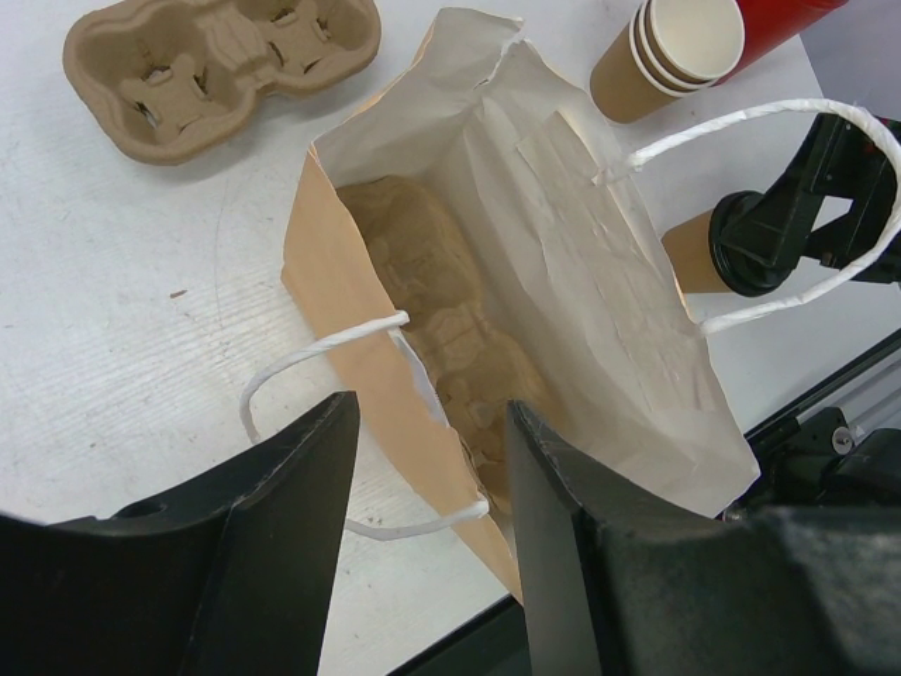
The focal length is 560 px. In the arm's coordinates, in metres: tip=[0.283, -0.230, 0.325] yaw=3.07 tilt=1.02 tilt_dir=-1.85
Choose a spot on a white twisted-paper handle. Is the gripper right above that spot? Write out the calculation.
White twisted-paper handle: pixel (476, 510)
Spot straight below the gripper: (324, 400)
Gap right in the image: about 0.032 m
Gap up in the image: about -0.038 m
Image right, in the arm's axes = (cos(yaw), sin(yaw)) = (cos(3.07), sin(3.07)) = (-0.997, 0.072)
Image up, in the arm's axes = (-sin(yaw), cos(yaw)) = (-0.072, -0.997)
Move = gap right * image right + gap up * image up = 0.032 * (-0.997, 0.072) + (-0.038) * (-0.072, -0.997) = (-0.029, 0.040) m
Goal = tip + move = (0.283, -0.230) + (-0.029, 0.040) = (0.254, -0.190) m
Length of the move = sqrt((-0.029)^2 + 0.040^2) = 0.049 m
Lined up (within 0.02 m)? 0.049 >= 0.02, so no
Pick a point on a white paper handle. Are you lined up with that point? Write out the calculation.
White paper handle: pixel (877, 133)
Spot straight below the gripper: (324, 400)
Gap right in the image: about 0.296 m
Gap up in the image: about 0.160 m
Image right, in the arm's axes = (cos(yaw), sin(yaw)) = (cos(3.07), sin(3.07)) = (-0.997, 0.072)
Image up, in the arm's axes = (-sin(yaw), cos(yaw)) = (-0.072, -0.997)
Move = gap right * image right + gap up * image up = 0.296 * (-0.997, 0.072) + 0.160 * (-0.072, -0.997) = (-0.307, -0.138) m
Goal = tip + move = (0.283, -0.230) + (-0.307, -0.138) = (-0.024, -0.368) m
Length of the move = sqrt((-0.307)^2 + (-0.138)^2) = 0.337 m
Lined up (within 0.02 m)? 0.337 >= 0.02, so no
